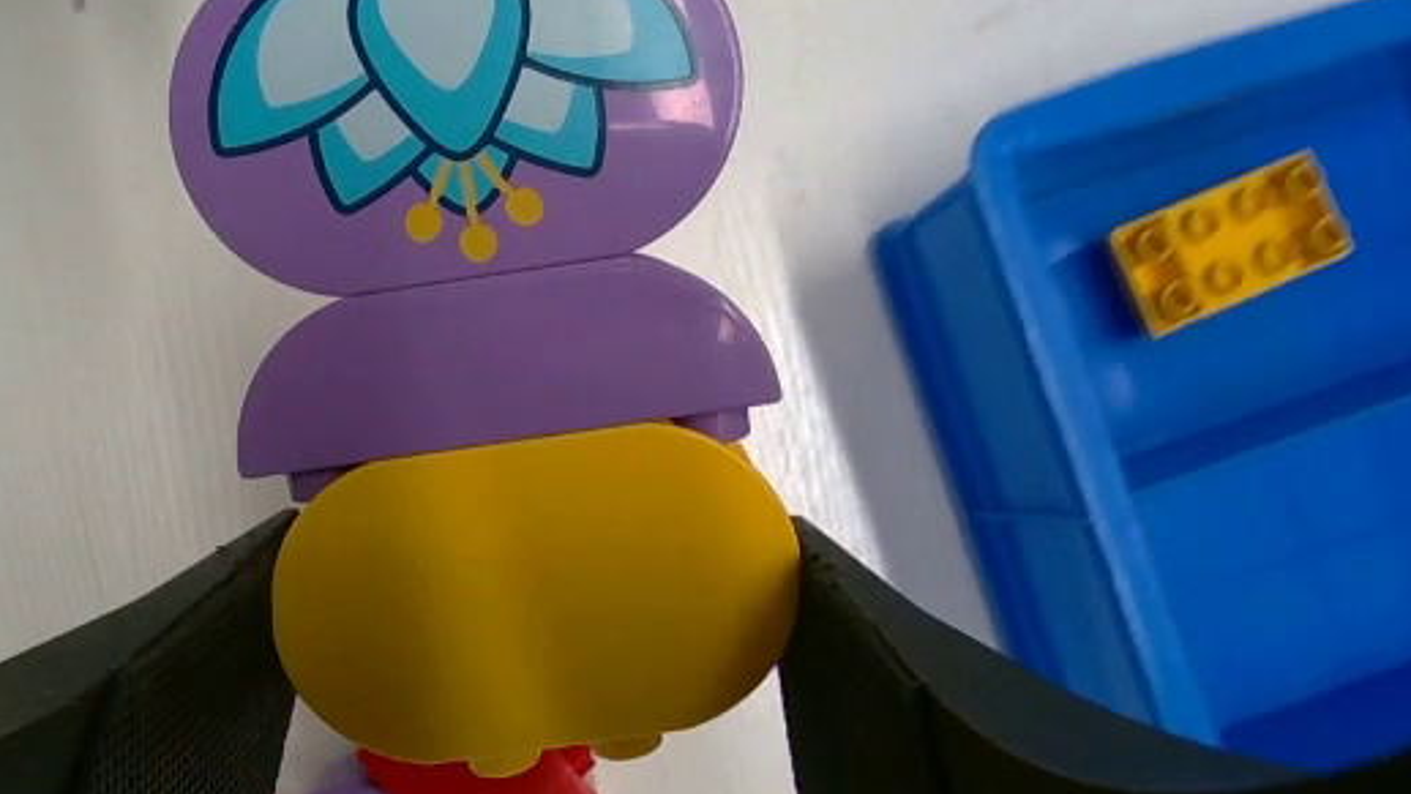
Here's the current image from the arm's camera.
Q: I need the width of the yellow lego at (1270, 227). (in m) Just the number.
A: 0.03
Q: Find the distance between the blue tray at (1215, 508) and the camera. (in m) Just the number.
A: 0.31
